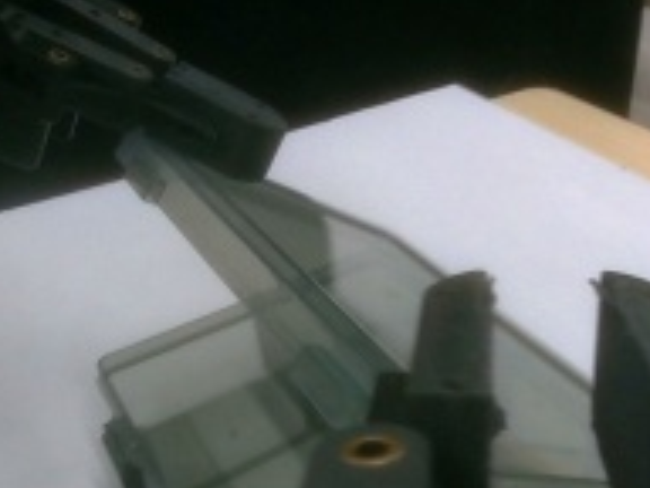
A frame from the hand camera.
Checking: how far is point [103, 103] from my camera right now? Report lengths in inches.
Approx. 9.4 inches
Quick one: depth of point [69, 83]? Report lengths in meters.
Approx. 0.232 meters
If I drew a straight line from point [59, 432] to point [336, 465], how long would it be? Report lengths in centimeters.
Approx. 30.0 centimeters
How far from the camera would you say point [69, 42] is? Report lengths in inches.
Approx. 9.3 inches
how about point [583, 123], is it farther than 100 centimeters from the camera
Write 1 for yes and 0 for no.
0
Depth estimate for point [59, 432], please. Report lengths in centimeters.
Approx. 33.8 centimeters
